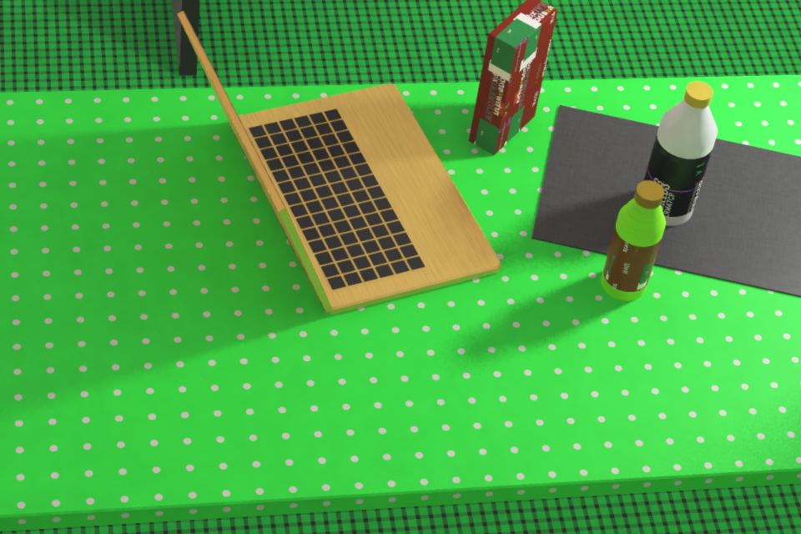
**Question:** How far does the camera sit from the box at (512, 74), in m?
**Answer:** 2.29

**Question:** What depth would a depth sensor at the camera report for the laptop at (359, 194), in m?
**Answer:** 2.29

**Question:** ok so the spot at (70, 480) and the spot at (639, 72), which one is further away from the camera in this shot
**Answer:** spot at (639, 72)

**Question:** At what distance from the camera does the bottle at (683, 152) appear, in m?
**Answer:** 2.24

